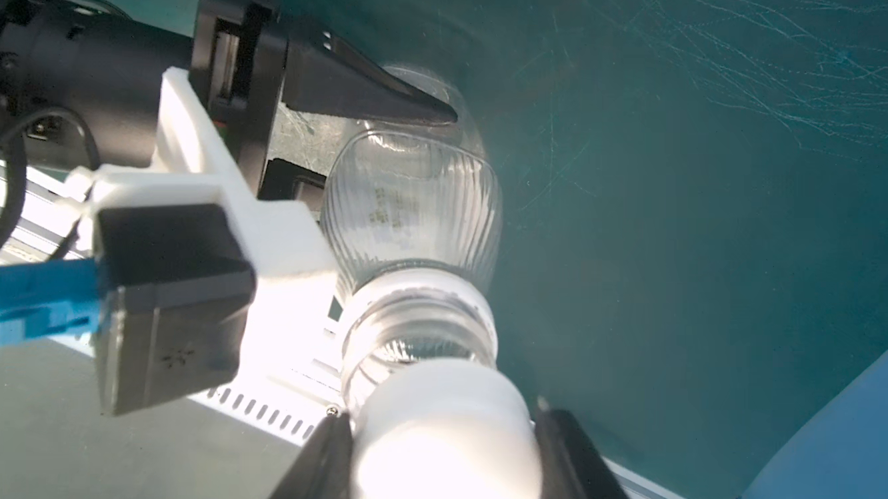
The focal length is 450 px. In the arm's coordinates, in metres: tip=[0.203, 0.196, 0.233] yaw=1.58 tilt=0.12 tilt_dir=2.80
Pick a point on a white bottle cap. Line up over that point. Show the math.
White bottle cap: at (447, 478)
Where the gripper would land: (429, 143)
Offset right in the image ≈ -0.003 m
Offset up in the image ≈ 0.003 m
Image right, in the arm's axes = (cos(yaw), sin(yaw)) = (cos(1.58), sin(1.58)) = (-0.009, 1.000)
Image up, in the arm's axes = (-sin(yaw), cos(yaw)) = (-1.000, -0.009)
Move = offset right × image right + offset up × image up = -0.003 × (-0.009, 1.000) + 0.003 × (-1.000, -0.009) = (-0.003, -0.003) m
Target = tip + move = (0.203, 0.196) + (-0.003, -0.003) = (0.200, 0.193) m
Distance to move = √((-0.003)² + (-0.003)²) = 0.004 m
Already lined up (within 0.02 m)? 0.004 < 0.02, so yes
